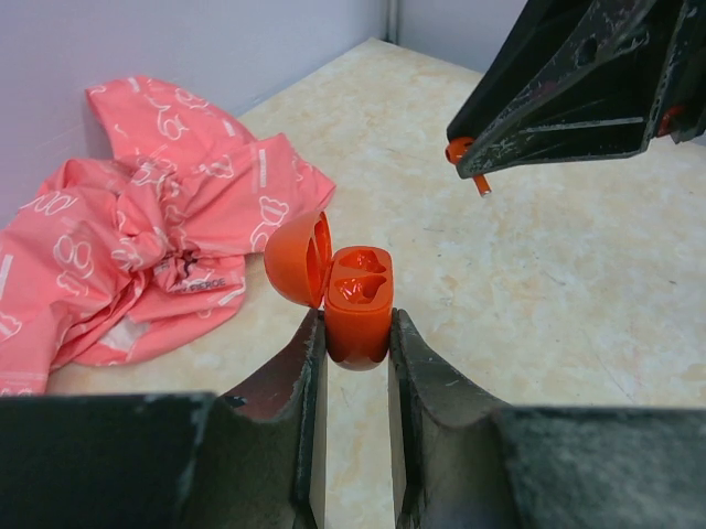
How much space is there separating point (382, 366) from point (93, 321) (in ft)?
0.926

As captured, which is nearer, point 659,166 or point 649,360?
point 649,360

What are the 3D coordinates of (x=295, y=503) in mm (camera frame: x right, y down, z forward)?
(-11, 42, 75)

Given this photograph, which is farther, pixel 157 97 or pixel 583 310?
pixel 157 97

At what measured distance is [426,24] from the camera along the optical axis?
0.819m

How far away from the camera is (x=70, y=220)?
0.380 m

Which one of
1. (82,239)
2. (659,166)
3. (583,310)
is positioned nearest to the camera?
(82,239)

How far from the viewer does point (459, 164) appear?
21.0cm

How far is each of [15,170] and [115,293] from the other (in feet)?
0.699

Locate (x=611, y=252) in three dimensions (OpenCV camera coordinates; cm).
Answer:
(28.7, -1.4, 48.5)

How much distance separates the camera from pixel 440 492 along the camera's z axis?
61 millimetres

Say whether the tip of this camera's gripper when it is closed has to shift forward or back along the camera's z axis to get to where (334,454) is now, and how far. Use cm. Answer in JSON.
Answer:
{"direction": "forward", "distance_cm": 20.5}

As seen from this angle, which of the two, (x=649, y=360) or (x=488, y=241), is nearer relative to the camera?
(x=649, y=360)

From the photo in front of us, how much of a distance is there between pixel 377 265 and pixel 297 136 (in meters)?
0.535

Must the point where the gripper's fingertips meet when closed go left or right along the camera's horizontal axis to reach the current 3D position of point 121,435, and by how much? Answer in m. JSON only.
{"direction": "left", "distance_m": 0.019}

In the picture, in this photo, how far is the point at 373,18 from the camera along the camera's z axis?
0.823 meters

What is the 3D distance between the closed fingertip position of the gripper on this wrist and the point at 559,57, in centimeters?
12.0

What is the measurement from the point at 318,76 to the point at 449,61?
27.2cm

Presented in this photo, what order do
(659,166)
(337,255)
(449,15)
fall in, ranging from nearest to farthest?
(337,255) < (659,166) < (449,15)

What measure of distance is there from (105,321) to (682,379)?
0.547 meters

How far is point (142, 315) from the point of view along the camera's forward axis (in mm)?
411

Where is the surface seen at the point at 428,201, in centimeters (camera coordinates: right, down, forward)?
(8.8, -8.1, 54.3)

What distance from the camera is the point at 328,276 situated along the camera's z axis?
0.450 feet

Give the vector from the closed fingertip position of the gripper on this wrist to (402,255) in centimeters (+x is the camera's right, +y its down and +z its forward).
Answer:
(4.8, -3.1, 33.8)

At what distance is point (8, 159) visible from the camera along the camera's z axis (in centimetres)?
46.9

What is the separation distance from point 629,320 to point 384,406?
0.866 ft

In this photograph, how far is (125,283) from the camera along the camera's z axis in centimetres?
42.6
